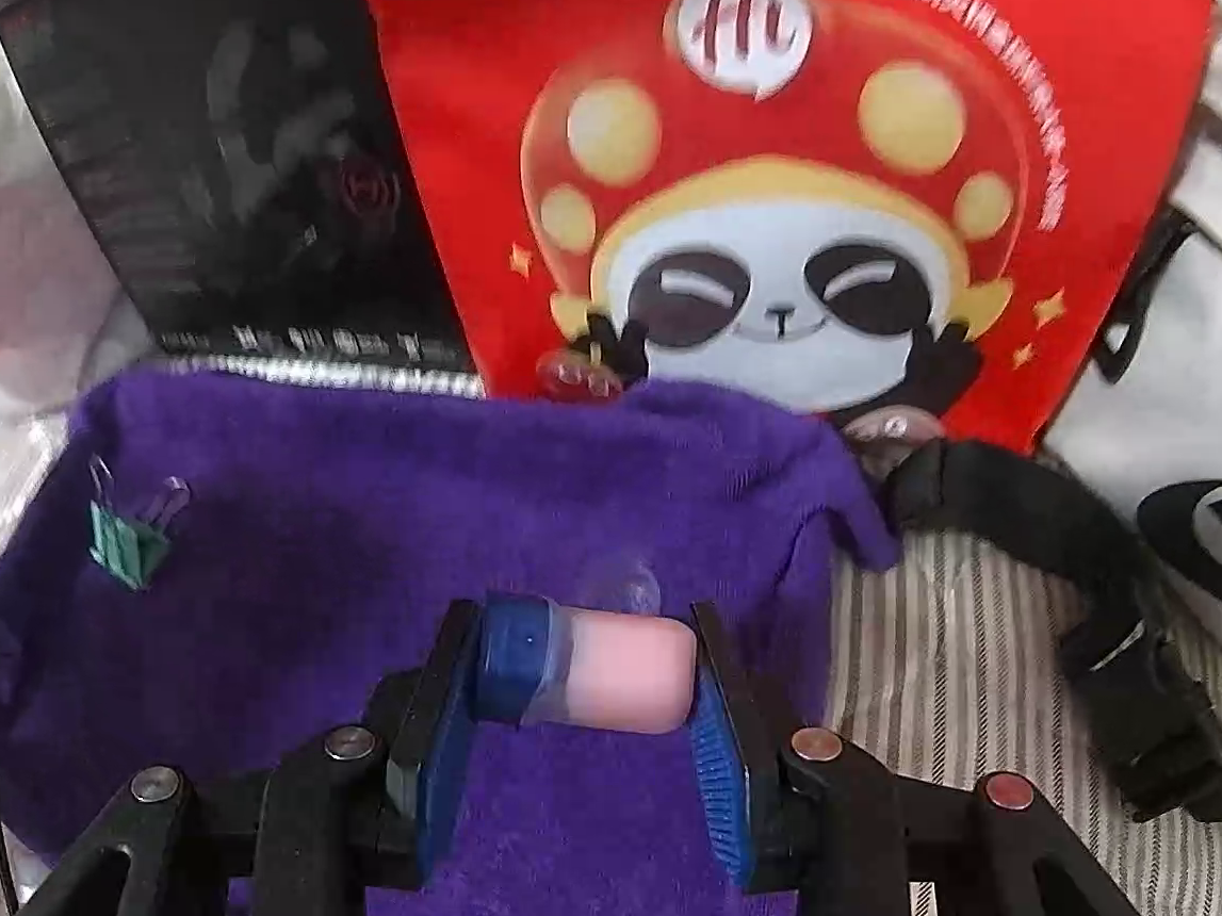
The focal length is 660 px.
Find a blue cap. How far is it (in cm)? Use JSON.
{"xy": [516, 659], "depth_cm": 9.2}
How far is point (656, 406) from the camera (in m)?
0.217
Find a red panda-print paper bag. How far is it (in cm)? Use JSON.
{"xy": [784, 49], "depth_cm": 13.2}
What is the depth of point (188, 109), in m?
0.194
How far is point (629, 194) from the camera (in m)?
0.175
